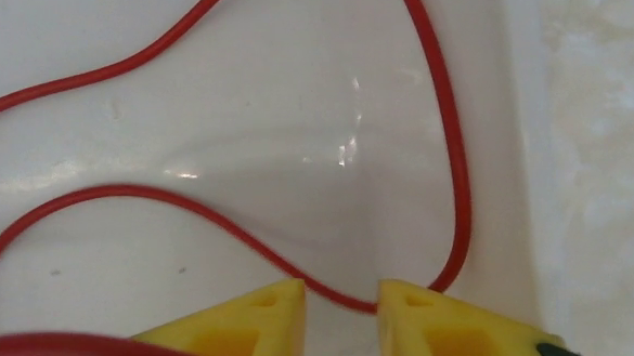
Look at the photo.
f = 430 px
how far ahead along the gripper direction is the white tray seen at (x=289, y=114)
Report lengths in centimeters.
Around 4.1 centimetres.
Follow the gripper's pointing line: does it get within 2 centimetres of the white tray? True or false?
False.
